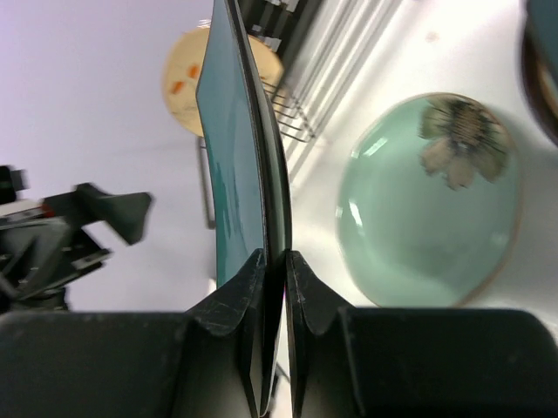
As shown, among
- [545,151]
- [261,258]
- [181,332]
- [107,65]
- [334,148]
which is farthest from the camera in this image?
[107,65]

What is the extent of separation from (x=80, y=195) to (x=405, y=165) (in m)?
0.360

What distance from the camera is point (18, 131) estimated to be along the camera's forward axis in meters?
0.630

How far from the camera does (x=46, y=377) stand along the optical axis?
3.0cm

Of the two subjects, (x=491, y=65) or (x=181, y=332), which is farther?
(x=491, y=65)

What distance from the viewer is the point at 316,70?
527 millimetres

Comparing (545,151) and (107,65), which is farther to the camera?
(107,65)

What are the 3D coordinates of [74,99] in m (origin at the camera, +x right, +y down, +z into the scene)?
(-0.389, -0.209, 0.657)

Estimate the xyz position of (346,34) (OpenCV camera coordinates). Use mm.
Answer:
(97, -237, 466)

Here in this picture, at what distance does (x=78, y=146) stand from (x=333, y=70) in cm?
51.4

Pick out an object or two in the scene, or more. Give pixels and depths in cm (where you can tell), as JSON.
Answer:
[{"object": "rounded-square teal plate", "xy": [248, 157]}, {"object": "pale green flower plate", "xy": [427, 205], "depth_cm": 30.9}, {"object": "beige plate", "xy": [187, 83], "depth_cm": 55.8}]

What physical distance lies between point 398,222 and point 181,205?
0.558 metres

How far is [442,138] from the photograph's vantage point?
0.973 ft

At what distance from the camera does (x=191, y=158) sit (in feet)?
2.536

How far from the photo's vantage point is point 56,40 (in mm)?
628

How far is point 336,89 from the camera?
47.1 cm

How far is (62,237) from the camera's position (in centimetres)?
27.9

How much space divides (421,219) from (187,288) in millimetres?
646
